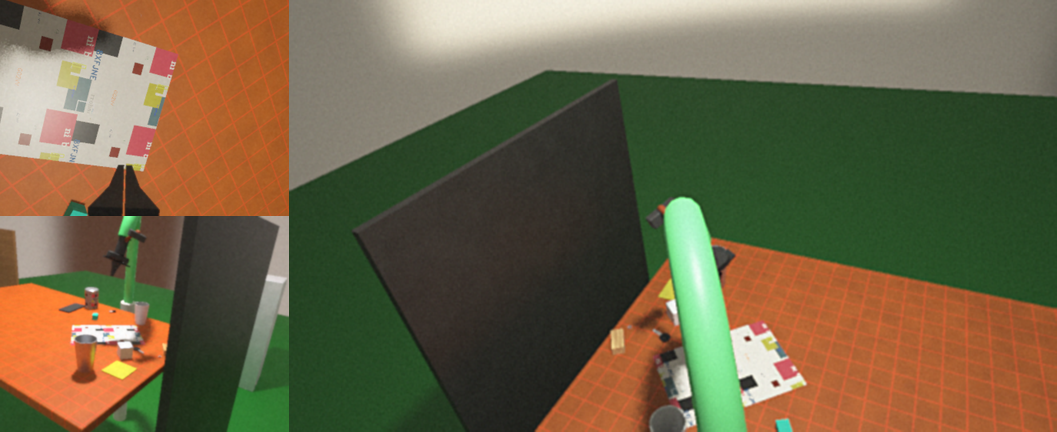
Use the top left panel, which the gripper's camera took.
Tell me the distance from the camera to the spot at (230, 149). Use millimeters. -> 549 mm
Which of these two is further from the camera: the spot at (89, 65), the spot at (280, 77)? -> the spot at (280, 77)
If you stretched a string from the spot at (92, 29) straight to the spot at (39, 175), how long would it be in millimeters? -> 236 mm
